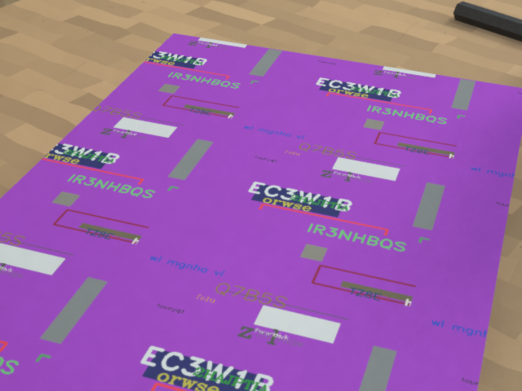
The distance from the camera to the spot at 149,169 is 28.2cm.
Going straight from the spot at 11,6 to the spot at 372,72 covers 19.9cm.
In this photo, of the spot at 365,300 and the spot at 153,165, the more distant one is the spot at 153,165.
Along the optical axis, the spot at 11,6 is offset behind the spot at 372,72 by 9.3cm.
The distance between the lens and the spot at 56,267 is 23.9cm.
The spot at 56,267 lies at a distance from the spot at 365,300 of about 8.5cm.
Seen from the camera, the spot at 145,201 lies at a depth of 26.6cm.
